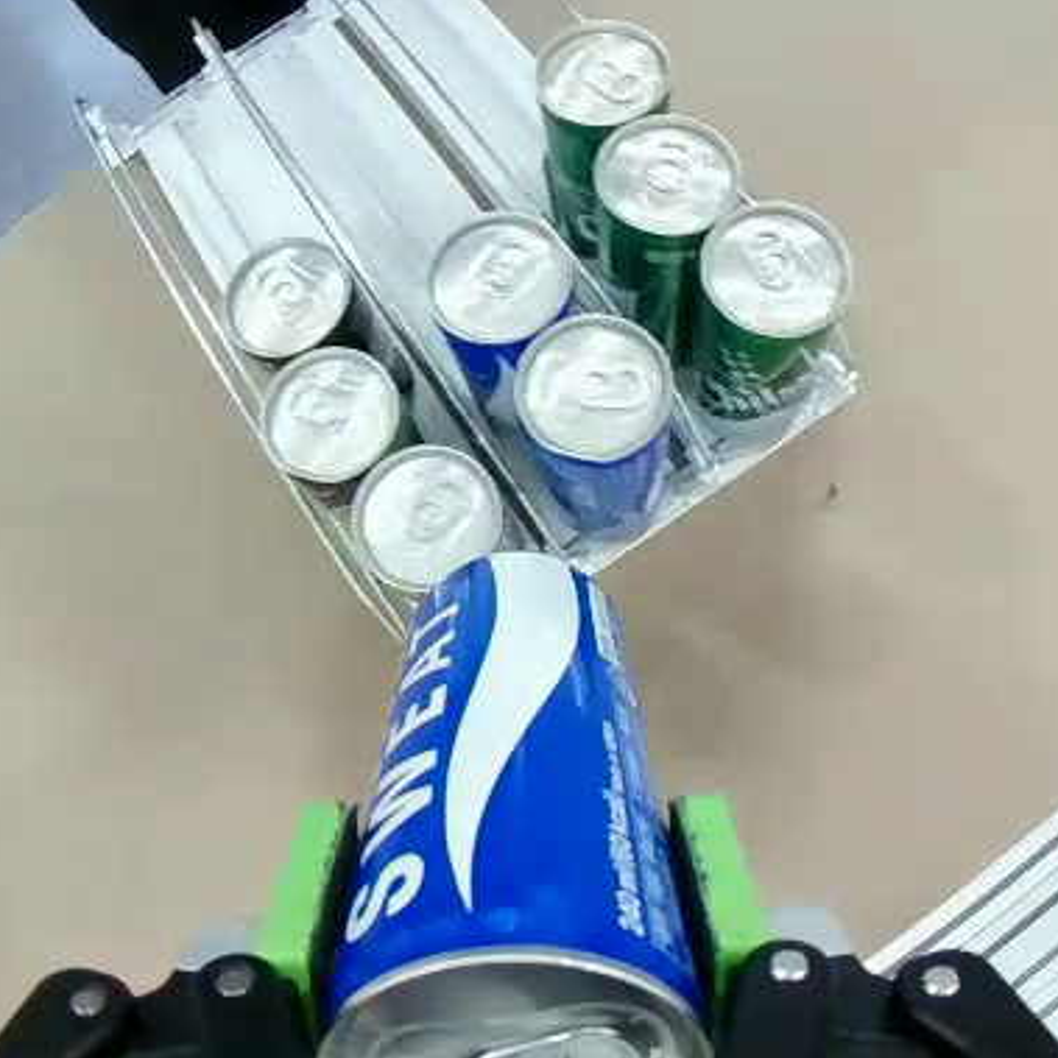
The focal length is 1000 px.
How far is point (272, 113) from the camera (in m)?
0.53
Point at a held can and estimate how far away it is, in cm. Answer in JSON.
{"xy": [509, 824], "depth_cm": 12.3}
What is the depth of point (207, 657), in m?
0.48
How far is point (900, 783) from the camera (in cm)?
42.4
